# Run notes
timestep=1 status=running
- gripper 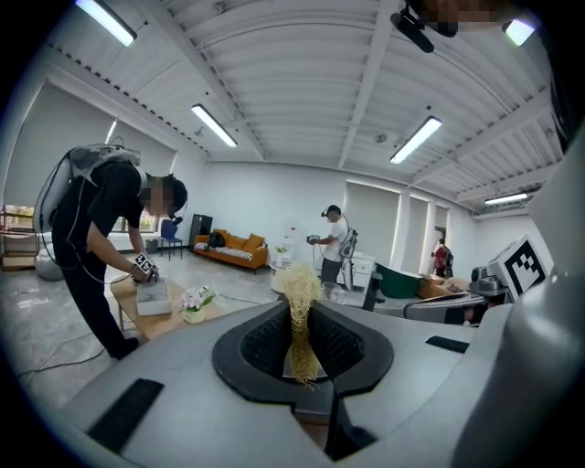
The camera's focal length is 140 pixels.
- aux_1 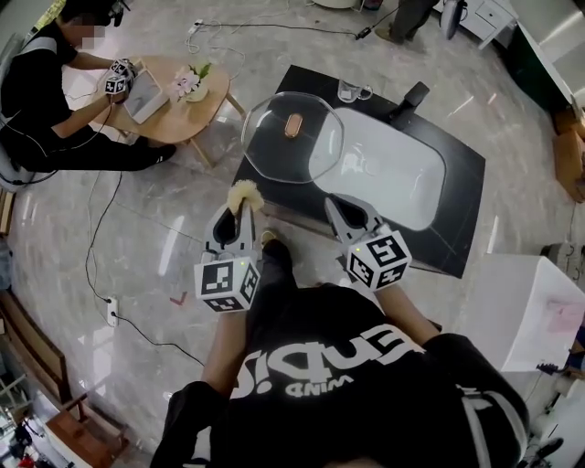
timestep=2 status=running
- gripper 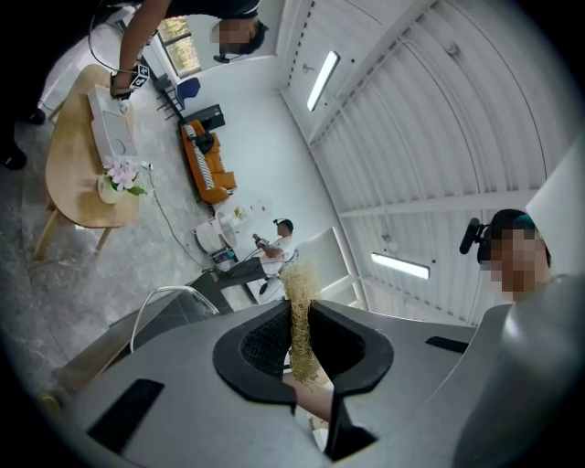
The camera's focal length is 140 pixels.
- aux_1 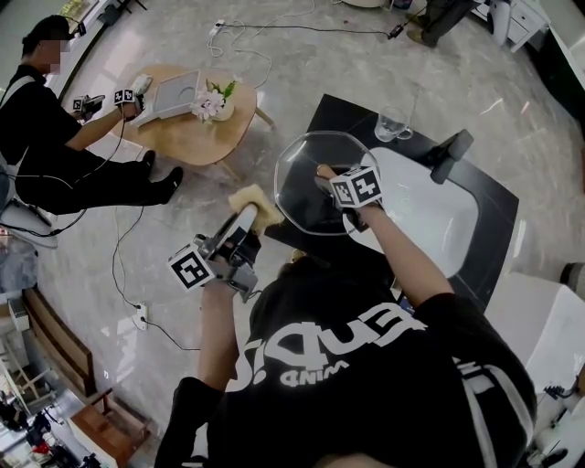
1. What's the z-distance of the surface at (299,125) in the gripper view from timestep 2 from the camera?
Maybe 2.92m.
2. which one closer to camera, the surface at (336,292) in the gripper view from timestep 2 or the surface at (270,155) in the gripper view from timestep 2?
the surface at (270,155) in the gripper view from timestep 2
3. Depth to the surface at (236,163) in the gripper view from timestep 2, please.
2.78m, roughly.
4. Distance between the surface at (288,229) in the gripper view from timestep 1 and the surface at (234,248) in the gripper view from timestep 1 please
They're about 1.35m apart.
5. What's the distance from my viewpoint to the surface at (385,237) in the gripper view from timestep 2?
It's about 1.93m away.
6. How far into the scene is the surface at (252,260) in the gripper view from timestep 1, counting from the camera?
Close to 2.70m.
